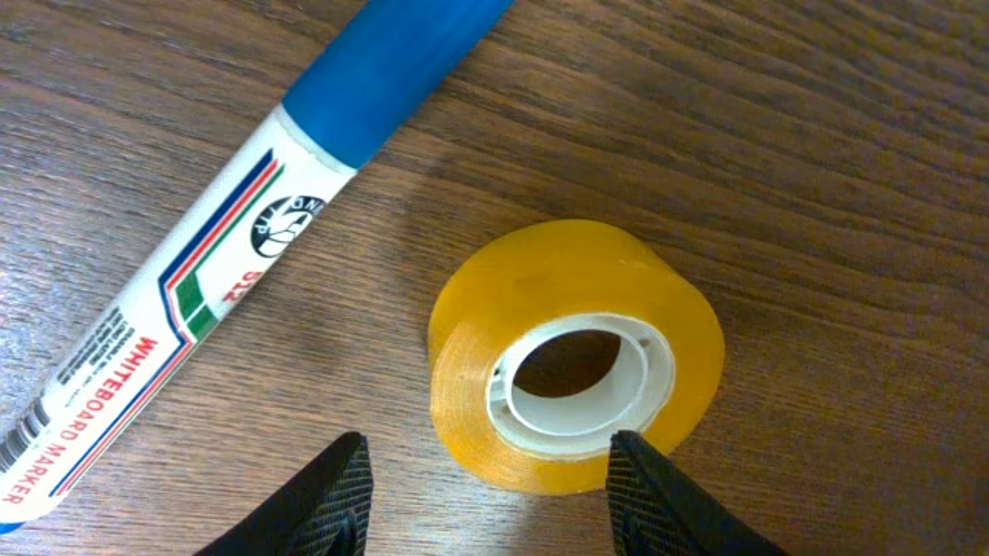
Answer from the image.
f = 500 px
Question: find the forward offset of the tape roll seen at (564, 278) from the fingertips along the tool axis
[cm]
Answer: 0.6 centimeters.

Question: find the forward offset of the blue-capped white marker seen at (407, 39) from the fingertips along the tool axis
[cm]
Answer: 0.5 centimeters.

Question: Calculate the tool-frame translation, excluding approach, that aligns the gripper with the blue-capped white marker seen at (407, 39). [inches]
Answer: Left: 0.4 inches; up: 2.8 inches.

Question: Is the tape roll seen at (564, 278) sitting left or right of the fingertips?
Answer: Right.

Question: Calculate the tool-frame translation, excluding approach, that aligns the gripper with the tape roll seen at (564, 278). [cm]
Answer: Right: 1.3 centimeters; up: 3.5 centimeters.

